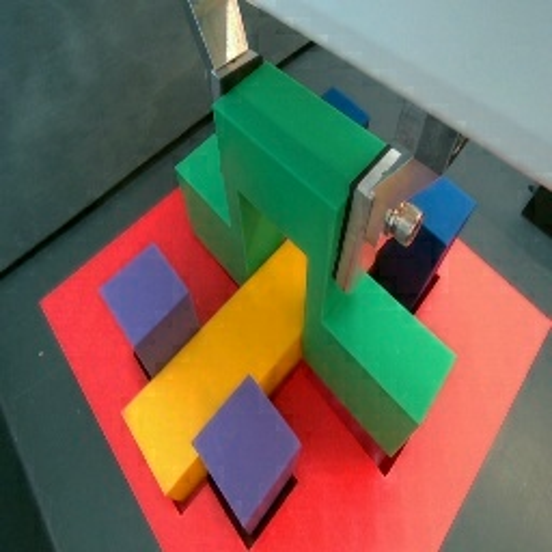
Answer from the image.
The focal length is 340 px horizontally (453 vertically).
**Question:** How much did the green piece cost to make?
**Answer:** I can't tell its cost from a photo.

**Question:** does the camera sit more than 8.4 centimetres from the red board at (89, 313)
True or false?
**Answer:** True.

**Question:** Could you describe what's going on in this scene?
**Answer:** Metal gripper jaws are closed around a green arch-shaped piece with a foot on each side. Beneath and around it are a yellow bar and some purple and blue blocks, set on a red base. The base rests on a dark grey surface.

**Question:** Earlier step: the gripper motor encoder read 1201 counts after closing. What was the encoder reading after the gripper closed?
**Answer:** 1201 counts

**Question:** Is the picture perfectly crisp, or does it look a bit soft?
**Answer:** It looks a bit soft and grainy, though the shapes are still easy to make out.

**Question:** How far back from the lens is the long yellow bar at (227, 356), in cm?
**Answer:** About 16.9 centimetres.

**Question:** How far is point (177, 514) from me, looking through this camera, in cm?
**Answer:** About 16.5 centimetres.

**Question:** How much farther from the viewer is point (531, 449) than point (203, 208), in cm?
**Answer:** About 3.5 centimetres.

